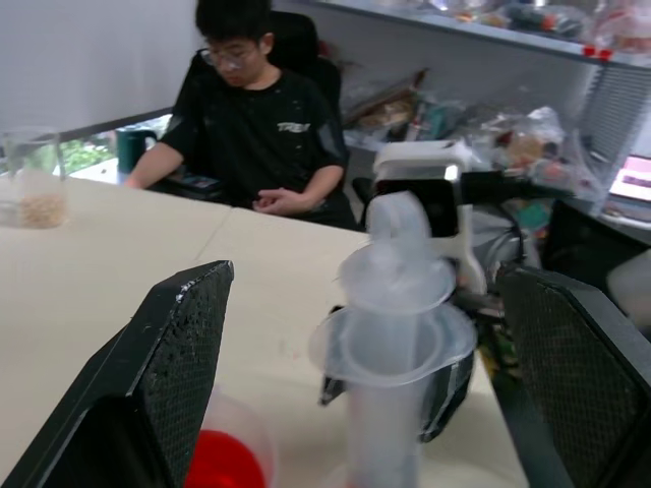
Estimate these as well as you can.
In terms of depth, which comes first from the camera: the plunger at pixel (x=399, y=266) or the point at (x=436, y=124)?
plunger at pixel (x=399, y=266)
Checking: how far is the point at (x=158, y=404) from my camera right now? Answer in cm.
6.2
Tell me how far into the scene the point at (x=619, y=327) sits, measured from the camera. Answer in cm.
6.5
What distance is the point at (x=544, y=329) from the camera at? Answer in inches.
3.1
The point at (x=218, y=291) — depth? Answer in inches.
3.6
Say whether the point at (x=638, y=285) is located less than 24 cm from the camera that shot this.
no
